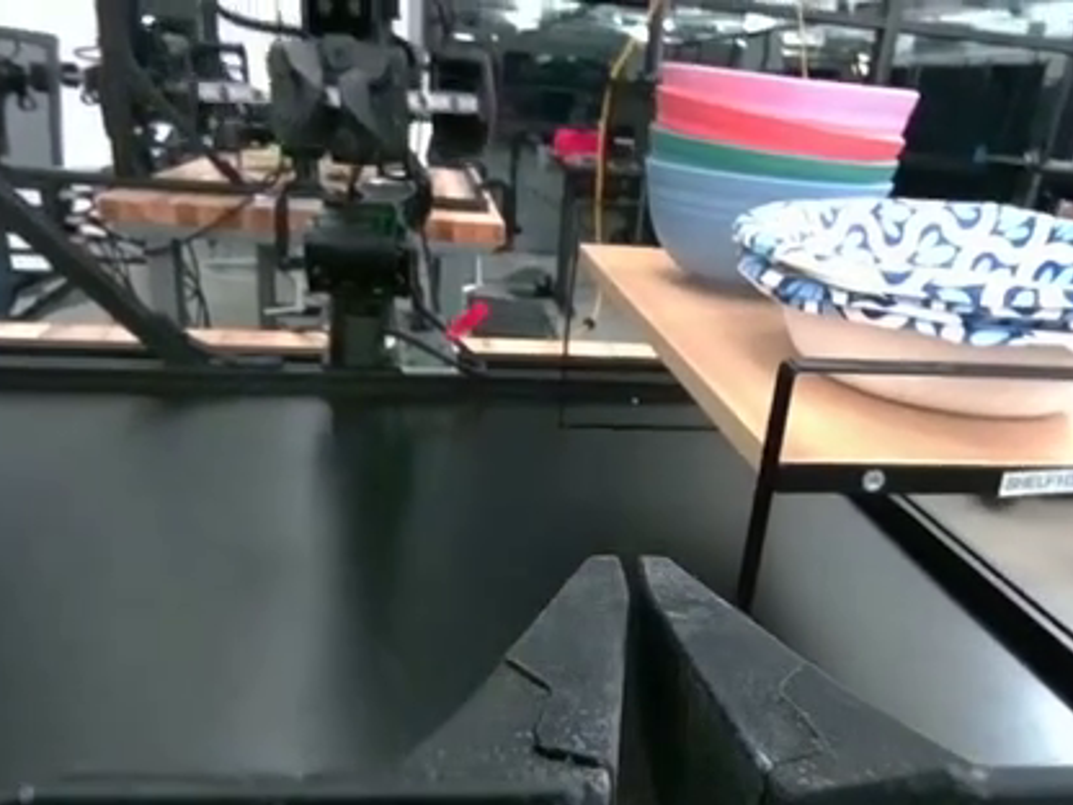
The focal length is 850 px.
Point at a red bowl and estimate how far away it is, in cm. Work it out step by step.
Pixel: (692, 114)
Endpoints: (660, 107), (894, 159)
Size in the image = √((894 - 660)² + (159 - 107)²) = 240 px
Real size ≈ 13.4 cm
Depth = focal length · real size / size in the image = 850 · 13.4 / 240 = 47.5 cm
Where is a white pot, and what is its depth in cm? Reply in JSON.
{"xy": [824, 336], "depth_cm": 32.4}
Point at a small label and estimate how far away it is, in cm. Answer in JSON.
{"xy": [1020, 481], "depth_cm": 28.4}
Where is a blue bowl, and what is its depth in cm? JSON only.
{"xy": [700, 197], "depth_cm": 47.0}
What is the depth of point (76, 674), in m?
0.37
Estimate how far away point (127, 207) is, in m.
1.56
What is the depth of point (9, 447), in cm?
58.1
